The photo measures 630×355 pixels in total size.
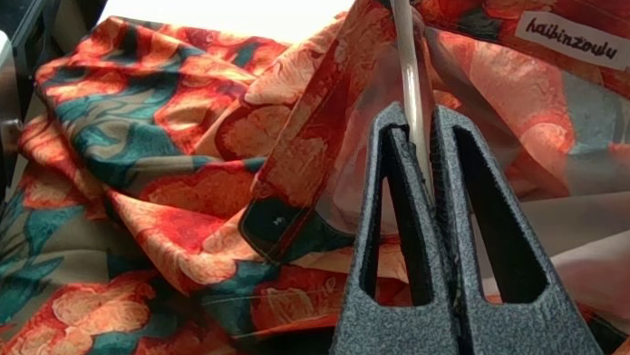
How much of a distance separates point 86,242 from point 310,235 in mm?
142

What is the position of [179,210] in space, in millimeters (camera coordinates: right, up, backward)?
(-68, -16, -307)

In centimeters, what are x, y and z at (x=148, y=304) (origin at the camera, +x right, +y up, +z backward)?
(-7.8, -6.0, -29.2)

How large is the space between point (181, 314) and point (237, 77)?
6.64 inches

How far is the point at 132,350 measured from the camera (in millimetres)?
267

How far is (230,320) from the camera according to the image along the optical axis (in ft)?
0.80

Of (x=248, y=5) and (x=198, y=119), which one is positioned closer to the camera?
(x=198, y=119)

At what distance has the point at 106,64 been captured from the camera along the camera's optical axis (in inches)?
18.40

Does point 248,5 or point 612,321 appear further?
point 248,5

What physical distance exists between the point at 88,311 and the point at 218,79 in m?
0.16

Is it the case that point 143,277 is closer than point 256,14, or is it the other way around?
point 143,277

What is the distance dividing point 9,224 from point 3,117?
144mm

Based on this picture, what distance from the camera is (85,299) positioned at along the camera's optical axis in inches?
12.03

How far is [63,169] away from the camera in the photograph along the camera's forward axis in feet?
1.24

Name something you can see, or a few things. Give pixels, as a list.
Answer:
- small white label [584,41]

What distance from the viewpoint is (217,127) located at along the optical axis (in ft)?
1.10

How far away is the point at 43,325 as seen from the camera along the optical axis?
0.30 m

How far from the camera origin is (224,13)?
0.50 m
